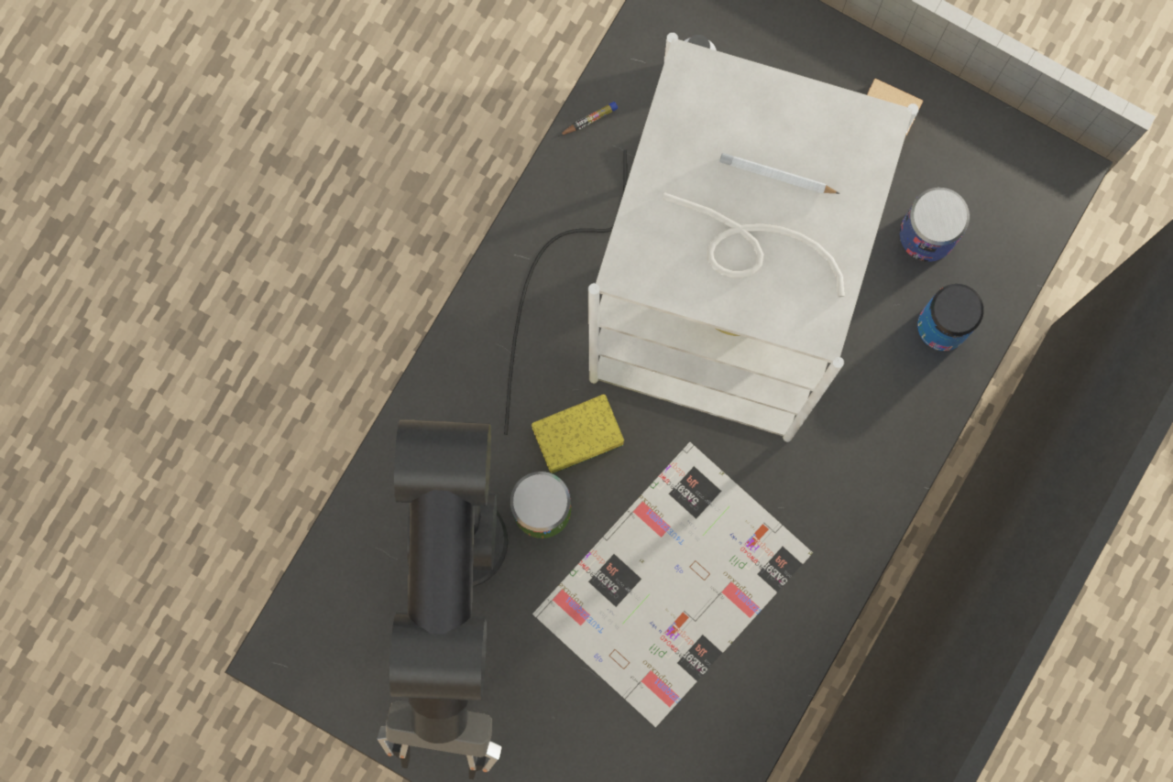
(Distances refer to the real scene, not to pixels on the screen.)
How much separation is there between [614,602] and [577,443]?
0.681 feet

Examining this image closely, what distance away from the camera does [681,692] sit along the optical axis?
289.3cm

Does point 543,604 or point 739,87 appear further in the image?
point 543,604

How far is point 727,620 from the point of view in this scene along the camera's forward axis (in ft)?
9.534

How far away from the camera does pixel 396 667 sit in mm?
2500

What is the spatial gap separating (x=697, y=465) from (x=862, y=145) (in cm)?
68.3

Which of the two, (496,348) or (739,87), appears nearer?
(739,87)

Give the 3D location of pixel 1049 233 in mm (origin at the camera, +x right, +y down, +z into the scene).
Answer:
(600, -204, 2977)

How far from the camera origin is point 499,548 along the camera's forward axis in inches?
113.59

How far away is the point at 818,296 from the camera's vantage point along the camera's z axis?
2342 millimetres

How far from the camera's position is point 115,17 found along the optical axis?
4005 mm

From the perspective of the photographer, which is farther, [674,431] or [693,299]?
[674,431]

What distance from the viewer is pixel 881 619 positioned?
385.1cm

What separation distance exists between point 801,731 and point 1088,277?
91.7 cm

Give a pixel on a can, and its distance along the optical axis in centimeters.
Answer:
(950, 317), 283.8 centimeters

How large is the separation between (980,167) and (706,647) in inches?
28.33

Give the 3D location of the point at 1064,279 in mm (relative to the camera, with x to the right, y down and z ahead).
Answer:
(818, -191, 3934)

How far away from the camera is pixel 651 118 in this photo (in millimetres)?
2369
